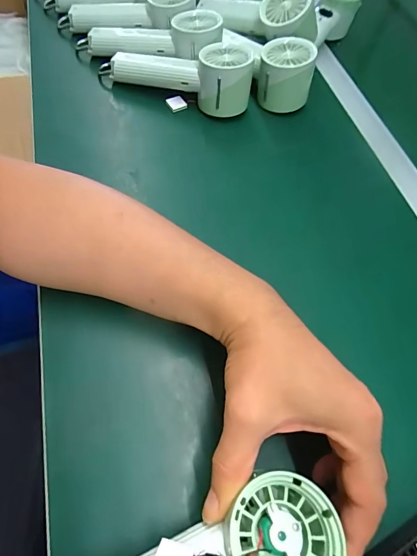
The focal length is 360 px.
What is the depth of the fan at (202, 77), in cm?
43.5
